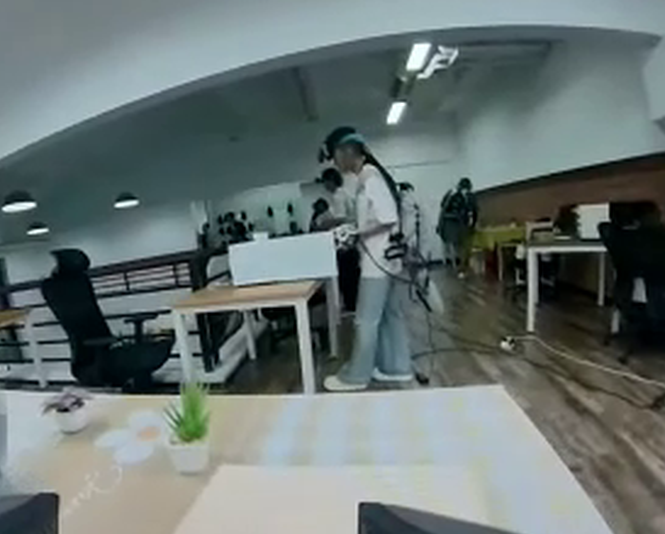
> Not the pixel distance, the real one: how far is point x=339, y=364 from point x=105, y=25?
about 3.06 m
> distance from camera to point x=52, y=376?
about 2.51 m
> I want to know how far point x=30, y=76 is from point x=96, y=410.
about 3.14 m
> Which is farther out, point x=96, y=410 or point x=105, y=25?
point x=105, y=25
